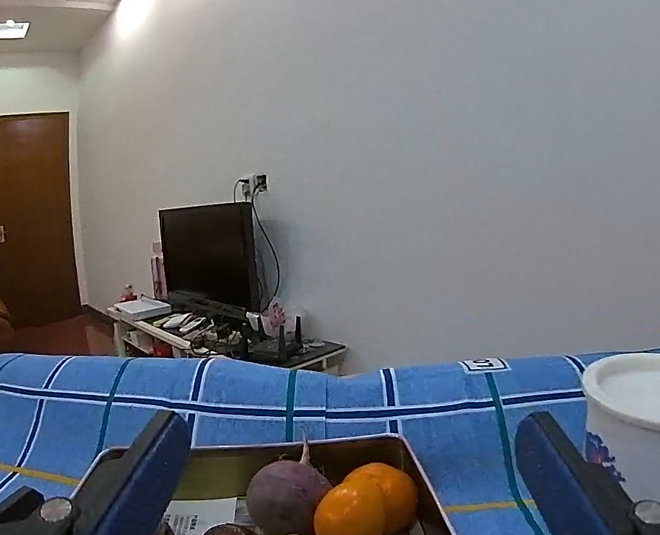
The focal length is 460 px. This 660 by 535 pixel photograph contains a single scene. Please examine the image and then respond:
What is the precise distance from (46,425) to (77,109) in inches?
182.88

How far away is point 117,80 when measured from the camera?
307.5 cm

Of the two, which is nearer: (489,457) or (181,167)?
(489,457)

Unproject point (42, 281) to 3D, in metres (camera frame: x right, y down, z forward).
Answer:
(-2.844, 0.101, 3.838)

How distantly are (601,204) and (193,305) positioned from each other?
1798mm

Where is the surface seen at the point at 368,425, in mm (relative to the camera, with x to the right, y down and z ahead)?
(27, 112, 309)

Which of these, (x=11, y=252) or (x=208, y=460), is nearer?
(x=208, y=460)

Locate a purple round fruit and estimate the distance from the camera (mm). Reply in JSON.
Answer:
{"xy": [288, 492], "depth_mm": 219}

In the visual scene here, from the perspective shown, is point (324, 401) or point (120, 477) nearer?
point (120, 477)

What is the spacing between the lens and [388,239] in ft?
4.86

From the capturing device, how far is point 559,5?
0.96m

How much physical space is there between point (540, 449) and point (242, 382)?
0.929 feet

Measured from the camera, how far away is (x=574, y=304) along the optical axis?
1.07 m

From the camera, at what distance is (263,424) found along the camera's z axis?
32.0cm

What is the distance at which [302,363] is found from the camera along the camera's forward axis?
152.3 centimetres

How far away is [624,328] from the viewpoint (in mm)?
972

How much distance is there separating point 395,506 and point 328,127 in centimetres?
153.0

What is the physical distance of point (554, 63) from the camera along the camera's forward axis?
3.325ft
